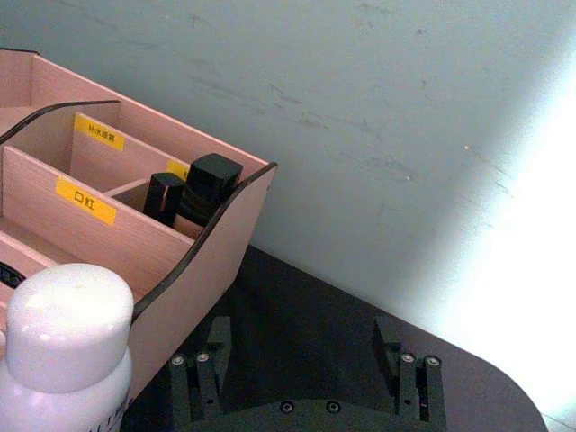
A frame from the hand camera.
[request] Check which of pixel (257,27) and pixel (95,152) is farther from the camera. Answer in JSON.
[reply] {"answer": "pixel (257,27)"}
[request] Range to pixel (40,166)? Report lengths in millimeters. Answer in JSON.
[reply] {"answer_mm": 244}
[request] Is the camera closer to pixel (24,318) than to pixel (32,24)? Answer in JSON.
[reply] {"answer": true}
